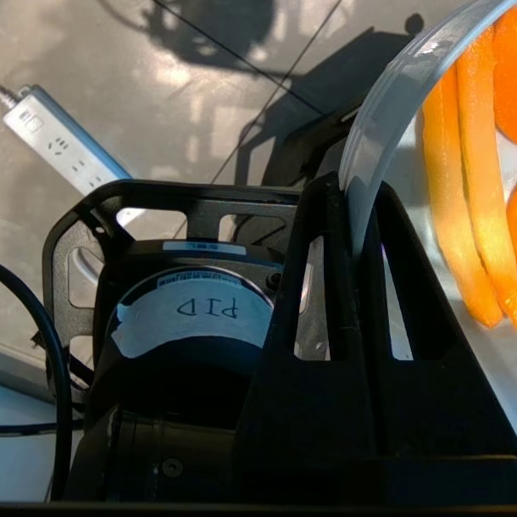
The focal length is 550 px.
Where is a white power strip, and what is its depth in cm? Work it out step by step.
Location: (66, 145)
Opposite edges: (48, 162), (81, 128)
Apparent span = √((81 − 48)² + (162 − 128)²) = 47 px
Physical span ≈ 6.5 cm
Depth = focal length × physical span / apparent span = 550 × 6.5 / 47 = 76.1 cm
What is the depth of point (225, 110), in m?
0.761
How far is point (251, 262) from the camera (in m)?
0.284
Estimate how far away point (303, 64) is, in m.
0.740
